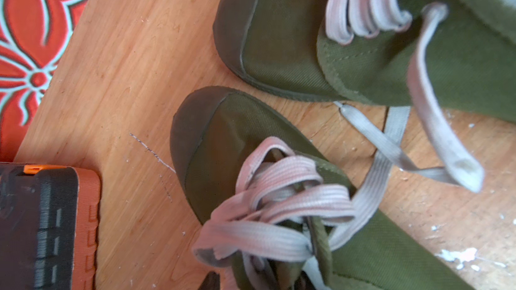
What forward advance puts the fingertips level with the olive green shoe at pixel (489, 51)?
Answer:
Approximately 21 millimeters.
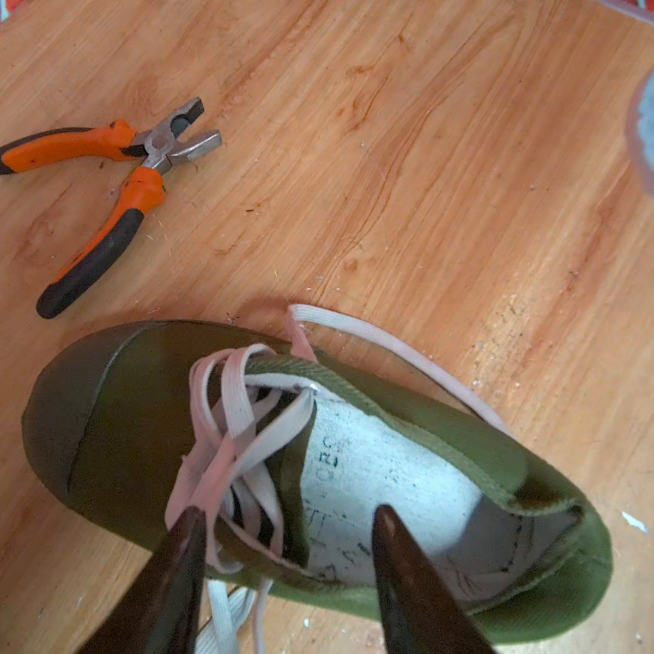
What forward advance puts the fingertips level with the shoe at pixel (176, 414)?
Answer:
Approximately 66 millimeters.
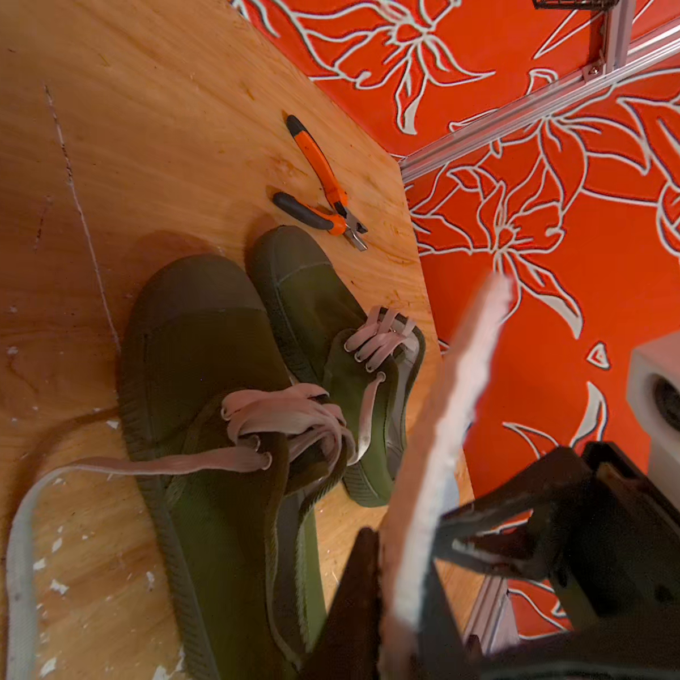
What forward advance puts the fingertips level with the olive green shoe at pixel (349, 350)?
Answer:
Approximately 212 millimeters.
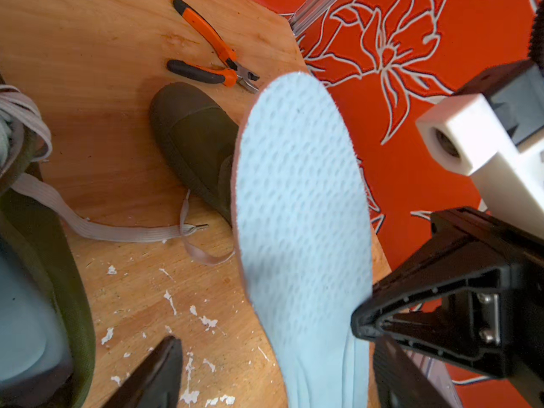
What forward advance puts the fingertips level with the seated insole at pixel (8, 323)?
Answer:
Approximately 52 millimeters.
